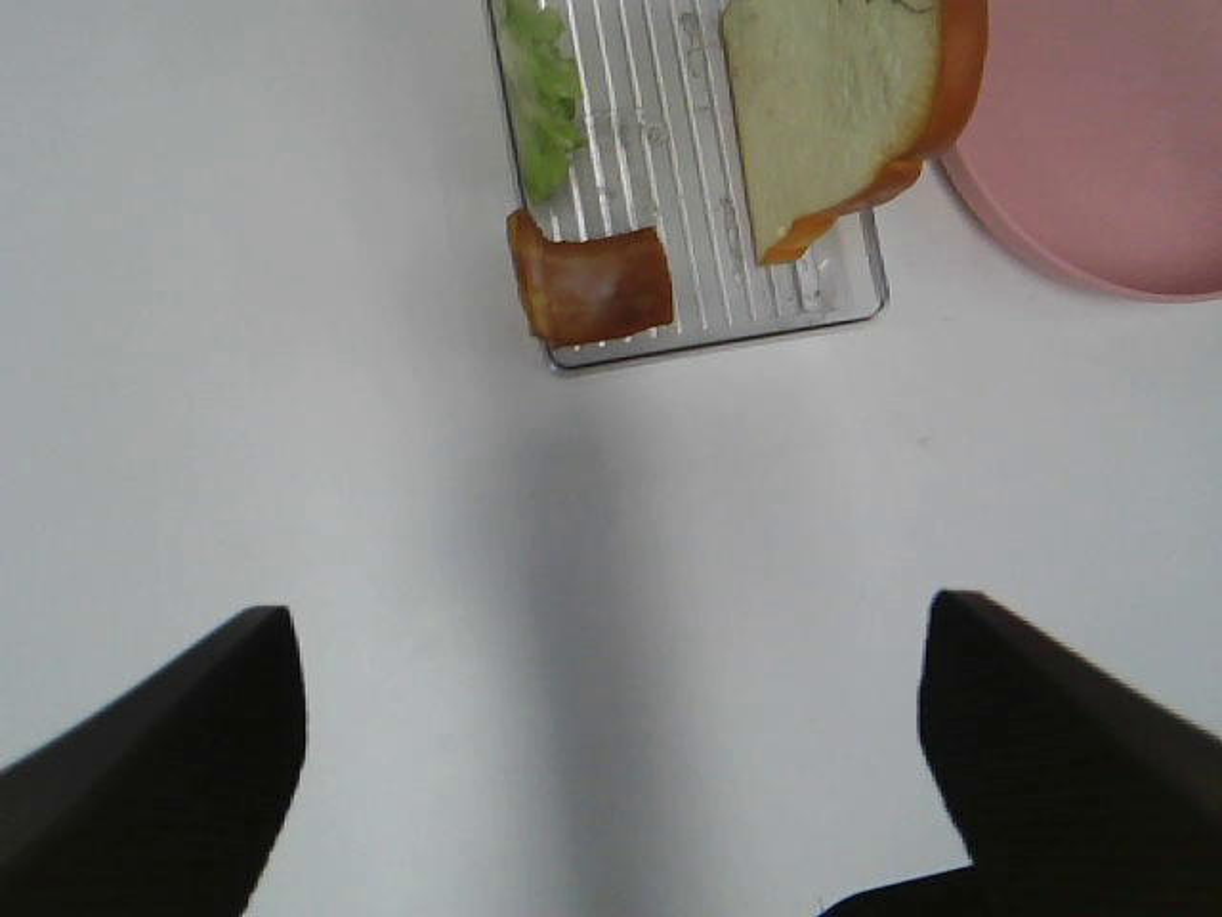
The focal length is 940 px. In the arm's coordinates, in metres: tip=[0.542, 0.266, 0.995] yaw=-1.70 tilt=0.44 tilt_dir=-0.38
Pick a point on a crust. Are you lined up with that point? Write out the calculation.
Crust: at (961, 33)
Going straight down, the gripper lands at: (514, 536)
Offset right in the image ~ 0.122 m
Offset up in the image ~ 0.156 m
Image right, in the arm's axes = (cos(yaw), sin(yaw)) = (cos(-1.70), sin(-1.70)) = (-0.129, -0.992)
Image up, in the arm's axes = (-sin(yaw), cos(yaw)) = (0.992, -0.129)
Move = offset right * image right + offset up * image up = 0.122 * (-0.129, -0.992) + 0.156 * (0.992, -0.129) = (0.139, -0.141) m
New position = tip + move = (0.542, 0.266) + (0.139, -0.141) = (0.681, 0.125) m
Distance to move = sqrt(0.139**2 + (-0.141)**2) = 0.198 m
Lined up (within 0.02 m)? 0.198 >= 0.02, so no
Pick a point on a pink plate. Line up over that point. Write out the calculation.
Pink plate: at (1083, 161)
Going straight down, the gripper lands at: (514, 536)
Offset right in the image ~ 0.248 m
Offset up in the image ~ 0.168 m
Image right, in the arm's axes = (cos(yaw), sin(yaw)) = (cos(-1.70), sin(-1.70)) = (-0.129, -0.992)
Image up, in the arm's axes = (-sin(yaw), cos(yaw)) = (0.992, -0.129)
Move = offset right * image right + offset up * image up = 0.248 * (-0.129, -0.992) + 0.168 * (0.992, -0.129) = (0.135, -0.268) m
New position = tip + move = (0.542, 0.266) + (0.135, -0.268) = (0.677, -0.002) m
Distance to move = sqrt(0.135**2 + (-0.268)**2) = 0.300 m
Already lined up (within 0.02 m)? 0.300 >= 0.02, so no
